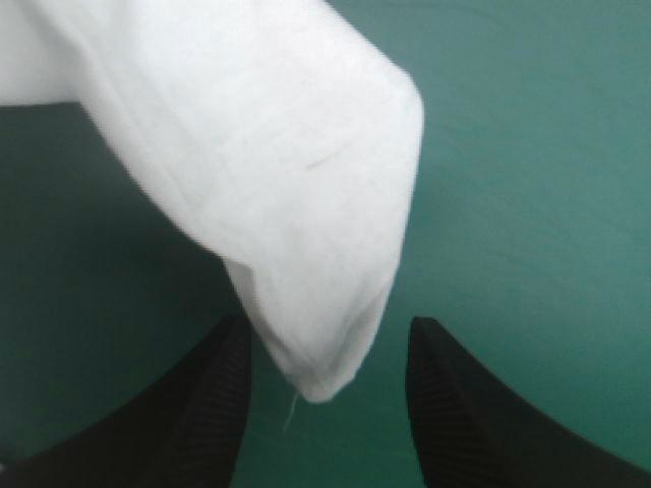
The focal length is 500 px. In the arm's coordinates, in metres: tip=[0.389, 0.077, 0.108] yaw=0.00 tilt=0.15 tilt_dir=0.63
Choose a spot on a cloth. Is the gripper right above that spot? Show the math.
Cloth: pixel (258, 119)
Where the gripper would land: (324, 328)
Gap right in the image ≈ -0.017 m
Gap up in the image ≈ 0.054 m
Image right, in the arm's axes = (cos(yaw), sin(yaw)) = (cos(0.00), sin(0.00)) = (1.000, 0.000)
Image up, in the arm's axes = (-sin(yaw), cos(yaw)) = (0.000, 1.000)
Move = gap right * image right + gap up * image up = -0.017 * (1.000, 0.000) + 0.054 * (0.000, 1.000) = (-0.017, 0.054) m
New position = tip + move = (0.389, 0.077) + (-0.017, 0.054) = (0.372, 0.131) m
Distance to move = sqrt((-0.017)^2 + 0.054^2) = 0.057 m
Lined up (within 0.02 m)? 0.057 >= 0.02, so no
